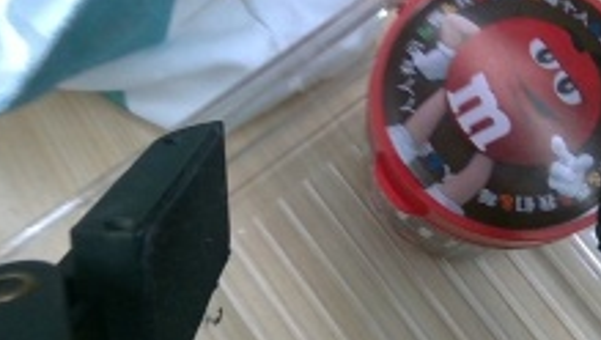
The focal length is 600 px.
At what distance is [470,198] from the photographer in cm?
12.3

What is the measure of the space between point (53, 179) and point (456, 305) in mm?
145

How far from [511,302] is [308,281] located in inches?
2.68

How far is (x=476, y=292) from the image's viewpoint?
0.649 feet

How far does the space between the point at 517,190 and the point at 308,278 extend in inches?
3.79

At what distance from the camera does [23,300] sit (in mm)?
67

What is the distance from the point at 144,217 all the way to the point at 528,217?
3.03 inches

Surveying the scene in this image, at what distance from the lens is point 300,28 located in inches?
7.60

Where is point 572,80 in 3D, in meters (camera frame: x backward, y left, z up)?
(-0.119, -0.057, 0.019)

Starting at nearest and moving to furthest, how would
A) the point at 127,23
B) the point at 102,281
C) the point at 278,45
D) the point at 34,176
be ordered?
the point at 102,281 < the point at 127,23 < the point at 278,45 < the point at 34,176

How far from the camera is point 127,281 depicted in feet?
0.235

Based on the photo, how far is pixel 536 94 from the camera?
0.408ft

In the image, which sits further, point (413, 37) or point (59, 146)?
point (59, 146)

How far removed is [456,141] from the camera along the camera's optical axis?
0.409 ft

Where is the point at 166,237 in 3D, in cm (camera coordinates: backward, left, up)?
(-7.6, 1.6, -0.8)

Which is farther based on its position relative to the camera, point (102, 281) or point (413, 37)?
point (413, 37)

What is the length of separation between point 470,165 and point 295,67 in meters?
0.086

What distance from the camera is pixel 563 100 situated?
0.399 ft

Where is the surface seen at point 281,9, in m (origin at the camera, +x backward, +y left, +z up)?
(-0.194, 0.006, 0.053)

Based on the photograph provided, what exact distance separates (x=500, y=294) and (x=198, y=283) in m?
0.138

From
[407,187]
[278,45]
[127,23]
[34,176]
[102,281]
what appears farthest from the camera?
[34,176]

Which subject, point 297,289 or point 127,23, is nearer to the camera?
point 127,23

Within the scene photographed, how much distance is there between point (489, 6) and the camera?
13.0cm
